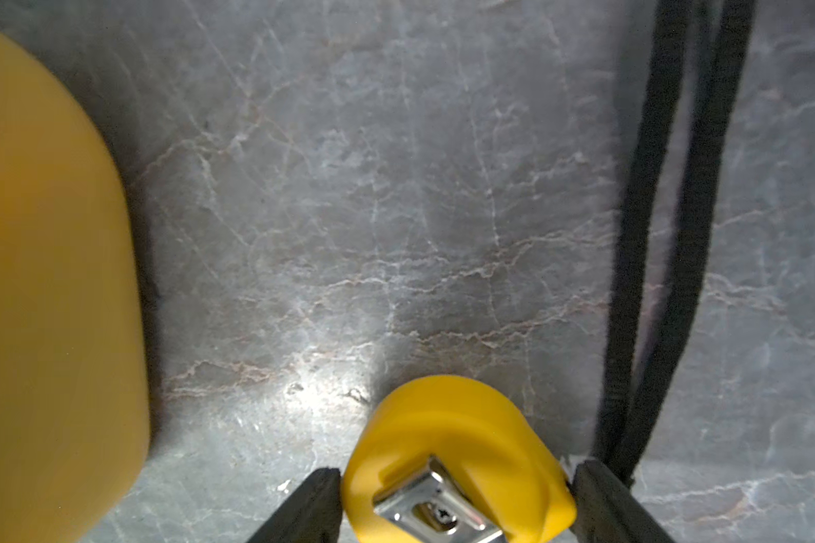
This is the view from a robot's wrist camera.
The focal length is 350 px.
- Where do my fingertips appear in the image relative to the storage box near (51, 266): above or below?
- Below
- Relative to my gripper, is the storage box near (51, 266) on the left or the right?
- Left
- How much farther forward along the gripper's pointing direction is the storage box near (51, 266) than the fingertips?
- Roughly 0.009 m
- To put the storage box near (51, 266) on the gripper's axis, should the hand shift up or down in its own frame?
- Up
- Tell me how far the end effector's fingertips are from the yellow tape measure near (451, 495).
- Roughly 0.017 m
